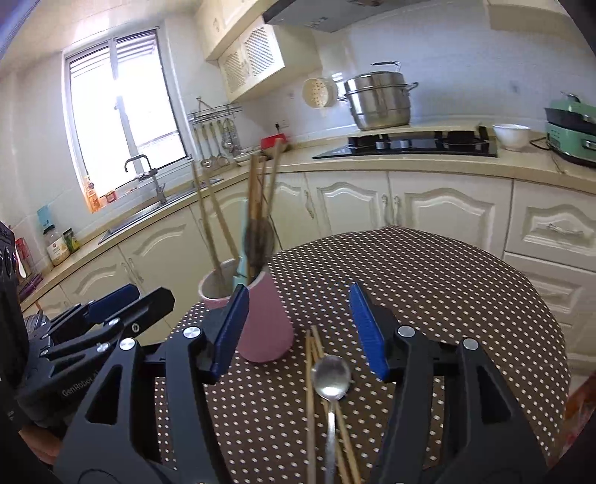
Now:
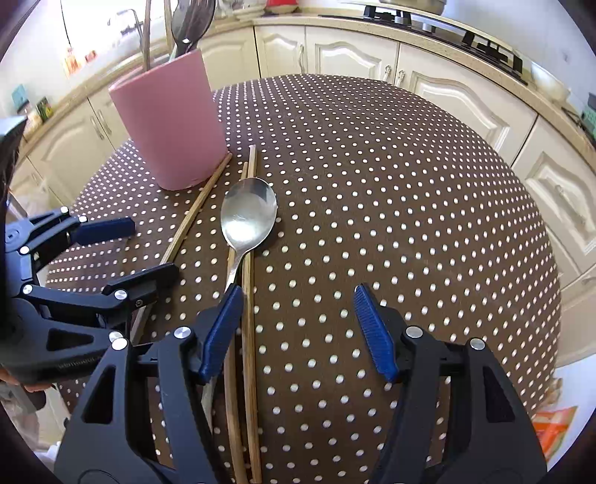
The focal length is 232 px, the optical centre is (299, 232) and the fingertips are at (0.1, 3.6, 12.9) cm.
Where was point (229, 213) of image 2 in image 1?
[320, 381]
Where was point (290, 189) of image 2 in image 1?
[349, 351]
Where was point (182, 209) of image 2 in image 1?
[274, 375]
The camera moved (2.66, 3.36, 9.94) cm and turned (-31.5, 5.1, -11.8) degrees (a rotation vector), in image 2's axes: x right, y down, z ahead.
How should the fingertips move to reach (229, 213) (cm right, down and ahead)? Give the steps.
Match in image 1: (320, 381)
Lens distortion: noticeable, but triangulation still works here
With the camera's turn undone = (320, 381) rotated by (31.5, -5.1, 11.8) degrees = (283, 237)
Disparity in x = 283 - 229 = 54 px
Pixels from centre = 283 - 299 = -16 px
Depth = (focal length * move right - pixels from centre * move ahead) / disparity = (232 * 2.66 - (-16) * 9.94) / 54 = (617.12 - (-159.04)) / 54 = 776.16 / 54 = 14.4 cm
Right of the camera ~ -4.5 cm
Down from the camera ~ -1.2 cm
Offset = (right, down, depth) - fingertips = (-4.5, -1.2, 14.4) - (0.1, 3.6, 12.9) = (-4.6, -4.8, 1.5) cm
Between the fingers? no
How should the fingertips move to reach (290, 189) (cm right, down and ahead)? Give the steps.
Match in image 1: (349, 351)
Lens distortion: too large to triangulate
Estimated depth ~ 17.8 cm
Right of the camera = (x - centre x) * depth / focal length = (290 - 299) * 17.8 / 232 = -0.7 cm
Down from the camera = (y - centre y) * depth / focal length = (189 - 232) * 17.8 / 232 = -3.3 cm
Offset = (right, down, depth) - fingertips = (-0.7, -3.3, 17.8) - (0.1, 3.6, 12.9) = (-0.8, -6.9, 4.9) cm
Between the fingers? no
